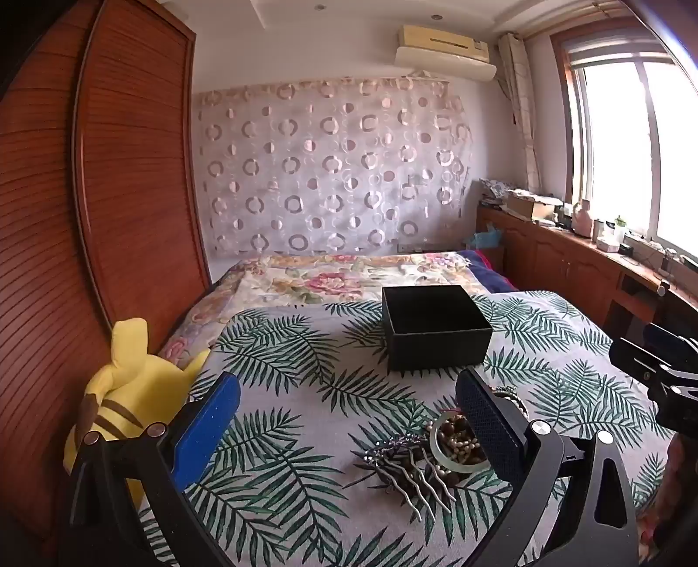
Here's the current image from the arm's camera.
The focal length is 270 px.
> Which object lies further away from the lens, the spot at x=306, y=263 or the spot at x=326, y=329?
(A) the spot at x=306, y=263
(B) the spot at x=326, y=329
A
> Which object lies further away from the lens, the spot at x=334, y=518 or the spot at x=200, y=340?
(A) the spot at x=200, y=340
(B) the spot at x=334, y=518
A
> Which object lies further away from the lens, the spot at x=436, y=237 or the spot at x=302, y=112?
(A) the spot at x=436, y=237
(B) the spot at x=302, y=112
A
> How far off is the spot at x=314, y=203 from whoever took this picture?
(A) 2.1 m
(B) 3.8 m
A
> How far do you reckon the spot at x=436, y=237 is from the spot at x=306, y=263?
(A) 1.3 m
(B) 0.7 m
A
